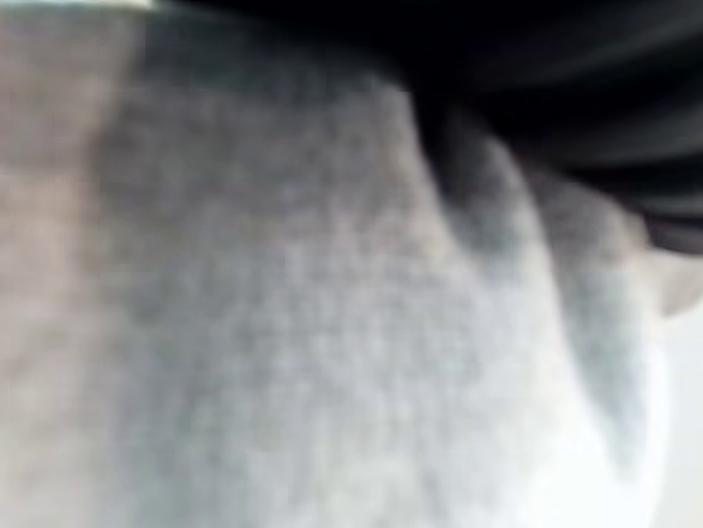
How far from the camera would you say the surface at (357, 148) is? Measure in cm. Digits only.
6.3

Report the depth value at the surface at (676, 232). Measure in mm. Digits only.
70

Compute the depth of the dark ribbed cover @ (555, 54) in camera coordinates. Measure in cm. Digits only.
4.9

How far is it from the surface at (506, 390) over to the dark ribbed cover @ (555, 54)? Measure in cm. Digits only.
4.7

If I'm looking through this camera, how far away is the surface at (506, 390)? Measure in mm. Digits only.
64

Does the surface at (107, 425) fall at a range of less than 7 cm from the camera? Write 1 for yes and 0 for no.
1

